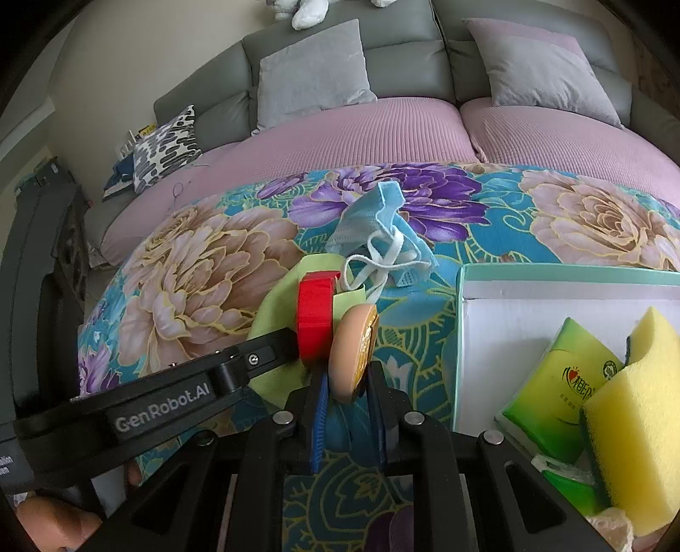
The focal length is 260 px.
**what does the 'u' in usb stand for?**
universal

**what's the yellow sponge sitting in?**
the yellow sponge is in the white box with the light green rim.

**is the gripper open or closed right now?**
mostly closed

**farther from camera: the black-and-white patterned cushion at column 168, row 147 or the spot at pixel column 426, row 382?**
the black-and-white patterned cushion at column 168, row 147

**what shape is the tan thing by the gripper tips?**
it's round and flat, like a disc.

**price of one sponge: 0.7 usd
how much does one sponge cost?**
0.7 usd

